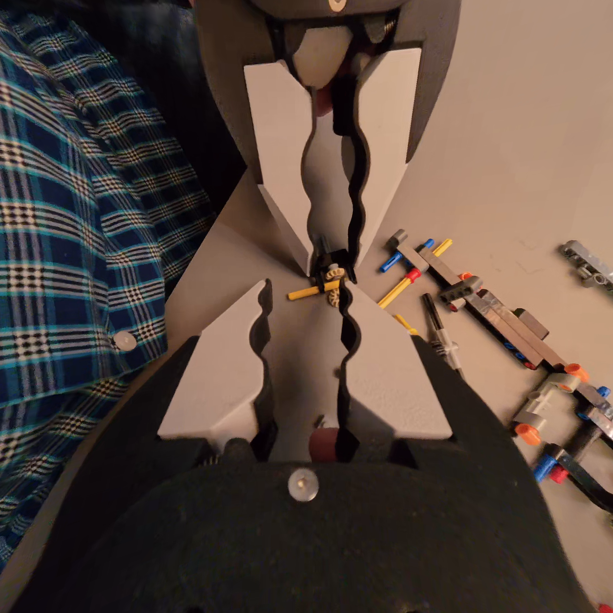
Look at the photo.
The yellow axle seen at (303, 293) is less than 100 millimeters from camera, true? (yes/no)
No
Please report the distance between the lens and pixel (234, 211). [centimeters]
17.8 centimeters
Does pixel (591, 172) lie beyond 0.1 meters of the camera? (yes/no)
Yes
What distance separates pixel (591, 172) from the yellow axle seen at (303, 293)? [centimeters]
23.6 centimeters
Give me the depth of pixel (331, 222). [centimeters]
17.9 centimeters
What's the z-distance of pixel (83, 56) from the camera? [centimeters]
17.1 centimeters
